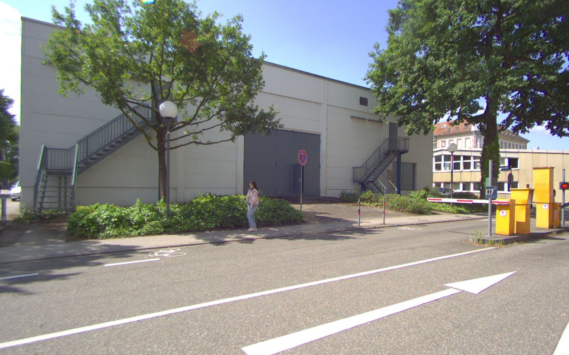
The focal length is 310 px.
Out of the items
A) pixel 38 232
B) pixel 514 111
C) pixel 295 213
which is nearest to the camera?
pixel 38 232

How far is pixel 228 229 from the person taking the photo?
1017 cm

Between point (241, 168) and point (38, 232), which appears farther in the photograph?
point (241, 168)

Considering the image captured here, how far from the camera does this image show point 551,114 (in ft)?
69.5

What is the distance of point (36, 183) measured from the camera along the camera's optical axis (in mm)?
11302

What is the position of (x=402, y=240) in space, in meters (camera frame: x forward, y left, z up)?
(8.58, -3.26, -1.67)

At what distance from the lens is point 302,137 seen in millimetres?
20963

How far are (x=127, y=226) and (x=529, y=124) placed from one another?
87.6 ft

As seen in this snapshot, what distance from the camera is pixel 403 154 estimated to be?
86.6 ft

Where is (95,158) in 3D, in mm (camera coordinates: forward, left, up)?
(13447, 8080, 793)

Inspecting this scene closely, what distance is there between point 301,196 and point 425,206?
6.97 metres

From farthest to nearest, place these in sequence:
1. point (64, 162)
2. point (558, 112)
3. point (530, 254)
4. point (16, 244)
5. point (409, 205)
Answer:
point (558, 112), point (409, 205), point (64, 162), point (16, 244), point (530, 254)

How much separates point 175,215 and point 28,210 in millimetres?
5825

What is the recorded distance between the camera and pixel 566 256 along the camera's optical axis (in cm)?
659

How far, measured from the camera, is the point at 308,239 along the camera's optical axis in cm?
862

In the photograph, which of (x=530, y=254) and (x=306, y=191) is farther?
(x=306, y=191)

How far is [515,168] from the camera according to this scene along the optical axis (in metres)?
33.6

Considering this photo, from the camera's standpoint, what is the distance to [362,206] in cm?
1683

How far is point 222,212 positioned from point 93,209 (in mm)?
4270

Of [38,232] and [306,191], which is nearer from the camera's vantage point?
[38,232]

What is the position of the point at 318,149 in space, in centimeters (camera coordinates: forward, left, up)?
(2167, -233, 189)

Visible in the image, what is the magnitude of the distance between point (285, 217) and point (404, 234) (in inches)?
169

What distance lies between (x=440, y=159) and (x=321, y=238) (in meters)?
37.9
